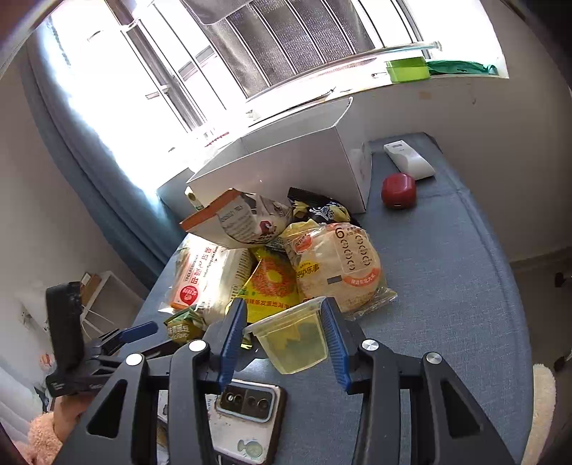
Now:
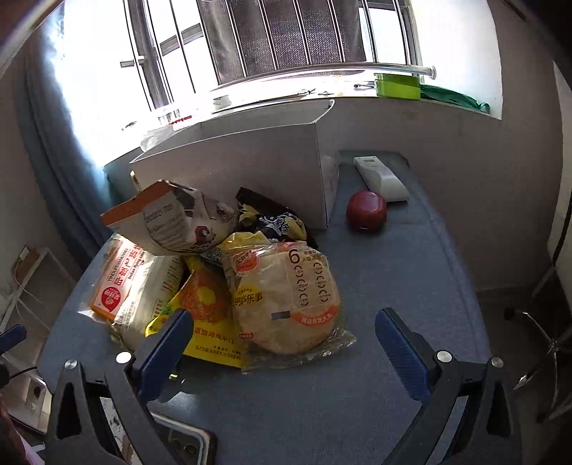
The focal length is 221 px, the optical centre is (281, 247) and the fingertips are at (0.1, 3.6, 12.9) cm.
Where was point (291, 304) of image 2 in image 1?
[342, 270]
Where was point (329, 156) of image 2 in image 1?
[358, 149]
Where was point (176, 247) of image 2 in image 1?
[246, 239]
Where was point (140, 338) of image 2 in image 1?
[219, 318]
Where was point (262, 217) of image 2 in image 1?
[311, 209]
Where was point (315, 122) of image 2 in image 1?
[335, 125]
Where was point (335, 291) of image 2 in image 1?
[376, 257]
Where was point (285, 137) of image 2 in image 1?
[315, 141]
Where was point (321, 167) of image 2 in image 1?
[349, 162]
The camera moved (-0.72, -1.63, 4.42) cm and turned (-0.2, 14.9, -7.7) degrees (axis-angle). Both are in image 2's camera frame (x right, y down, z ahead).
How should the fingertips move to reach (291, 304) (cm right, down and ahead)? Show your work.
Same point in image 1: (342, 270)
Lens distortion: small
With the camera's turn undone = (342, 270) rotated by (0.2, -14.9, 7.7) degrees = (280, 272)
Disparity in y = 272 - 304 = -32 px
Pixels from centre = 272 - 247 = 25 px
Depth = (focal length · move down - pixels from centre · move ahead) / disparity = (221 · (-1.63) - 25 · 4.42) / (-32) = (-360.23 - 110.5) / (-32) = -470.73 / (-32) = 14.7 cm
Right of the camera = (x - centre x) · depth / focal length = (291 - 281) · 14.7 / 221 = 0.7 cm
Down from the camera = (y - centre y) · depth / focal length = (304 - 247) · 14.7 / 221 = 3.8 cm
From the fingertips = (right, down, depth) - fingertips = (0.7, 3.8, 14.7) - (0.1, 3.6, 12.9) = (0.6, 0.2, 1.8) cm
Between the fingers? no
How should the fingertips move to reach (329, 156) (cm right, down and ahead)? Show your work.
Same point in image 1: (358, 149)
Lens distortion: too large to triangulate
Depth ≈ 24.0 cm
Right of the camera ≈ 5.6 cm
Down from the camera ≈ -10.8 cm
From the fingertips = (right, down, depth) - fingertips = (5.6, -10.8, 24.0) - (0.1, 3.6, 12.9) = (5.5, -14.4, 11.1) cm
Between the fingers? no
